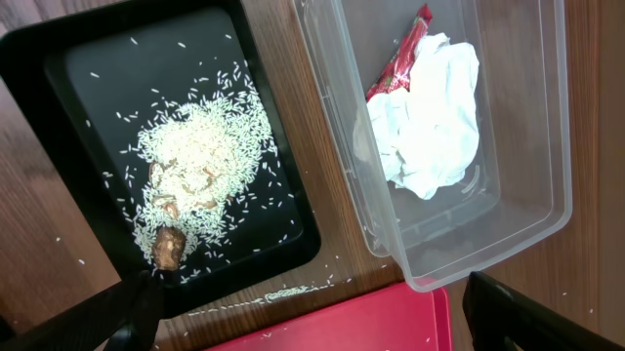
> What's the spacing between the jaw tips and the black tray near (76, 45)?
Approx. 11.8 in
> Is the red tray near (394, 320) leftwards compared to the claw? Write 1 for yes and 0 for no.
0
> How much lateral travel brings the tool tip in line with the red wrapper near (394, 79)?
Right: 3.2 in
> Robot, how far up or down in your own frame do you need to shift to line up with the red tray near (394, 320)?
Down: 11.3 in
